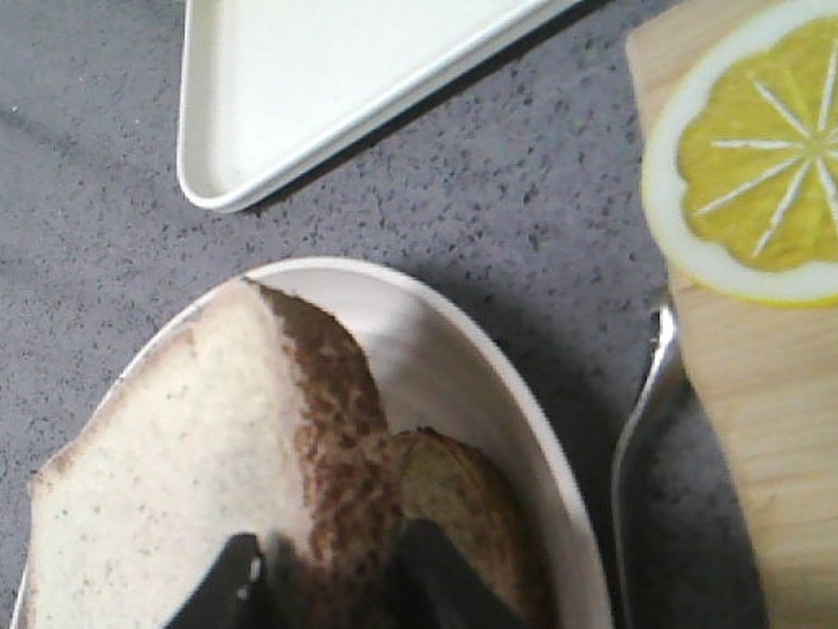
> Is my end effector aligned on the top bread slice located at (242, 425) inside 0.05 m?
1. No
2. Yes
2
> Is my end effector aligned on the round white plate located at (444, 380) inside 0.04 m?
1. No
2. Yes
2
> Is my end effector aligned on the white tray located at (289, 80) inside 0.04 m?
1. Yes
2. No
2
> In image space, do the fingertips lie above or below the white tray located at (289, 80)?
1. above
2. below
2
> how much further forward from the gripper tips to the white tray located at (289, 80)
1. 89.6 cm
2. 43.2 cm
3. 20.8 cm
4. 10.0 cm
3
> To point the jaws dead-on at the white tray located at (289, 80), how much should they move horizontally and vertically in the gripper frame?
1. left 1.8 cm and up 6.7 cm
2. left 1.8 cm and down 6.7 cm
1
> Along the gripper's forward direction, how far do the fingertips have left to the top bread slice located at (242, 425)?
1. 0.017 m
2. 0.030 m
1
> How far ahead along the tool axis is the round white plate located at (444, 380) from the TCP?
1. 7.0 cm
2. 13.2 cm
1
